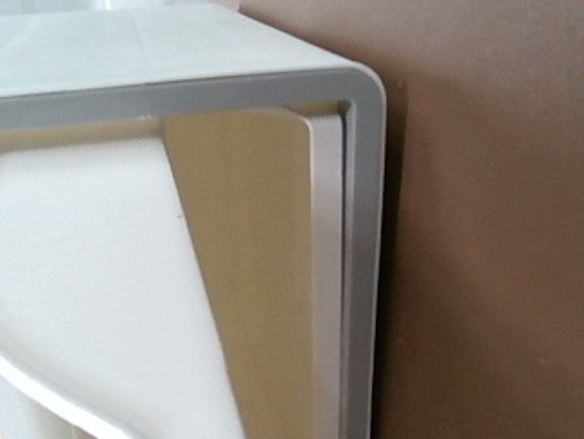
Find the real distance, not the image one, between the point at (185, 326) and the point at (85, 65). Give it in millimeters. Roughly 169 millimeters
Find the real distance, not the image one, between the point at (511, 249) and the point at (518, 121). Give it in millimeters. Roughly 34 millimeters
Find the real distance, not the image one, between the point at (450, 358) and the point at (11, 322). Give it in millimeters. Roughly 150 millimeters
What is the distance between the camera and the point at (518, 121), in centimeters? Roughly 18.5 centimeters
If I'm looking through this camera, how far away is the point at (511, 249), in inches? Roughly 7.5 inches
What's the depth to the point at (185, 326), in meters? Roughly 0.134 meters
